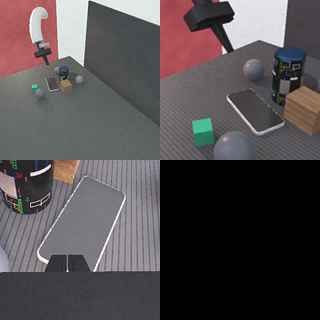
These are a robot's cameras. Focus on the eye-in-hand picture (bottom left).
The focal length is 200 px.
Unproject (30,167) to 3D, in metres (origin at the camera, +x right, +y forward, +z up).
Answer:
(-0.046, 0.179, 0.067)

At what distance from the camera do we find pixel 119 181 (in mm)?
308

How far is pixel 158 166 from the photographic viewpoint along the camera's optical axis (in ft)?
1.106

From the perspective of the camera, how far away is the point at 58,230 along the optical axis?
0.244 meters

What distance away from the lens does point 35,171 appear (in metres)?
0.186

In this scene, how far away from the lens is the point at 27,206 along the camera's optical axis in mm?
234

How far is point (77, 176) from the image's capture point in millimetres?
297

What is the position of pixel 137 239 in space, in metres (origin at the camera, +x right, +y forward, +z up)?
(0.075, 0.268, 0.001)

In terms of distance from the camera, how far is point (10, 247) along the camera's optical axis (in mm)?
233

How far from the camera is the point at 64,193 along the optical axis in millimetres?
279

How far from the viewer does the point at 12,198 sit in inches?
8.79
